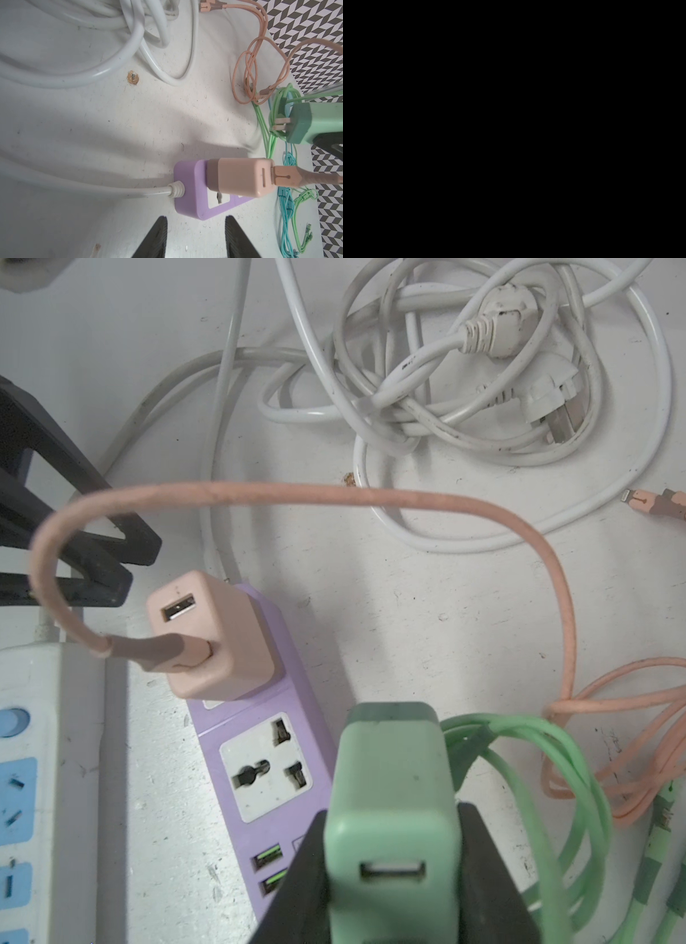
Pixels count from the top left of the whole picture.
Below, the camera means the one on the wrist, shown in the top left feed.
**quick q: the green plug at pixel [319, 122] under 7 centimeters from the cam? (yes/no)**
no

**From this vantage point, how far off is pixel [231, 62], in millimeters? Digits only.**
256

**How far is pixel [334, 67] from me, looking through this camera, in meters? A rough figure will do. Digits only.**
0.51

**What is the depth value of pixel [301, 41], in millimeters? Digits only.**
459

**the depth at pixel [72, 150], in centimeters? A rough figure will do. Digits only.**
10

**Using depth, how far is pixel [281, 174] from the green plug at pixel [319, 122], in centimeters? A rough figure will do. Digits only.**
7

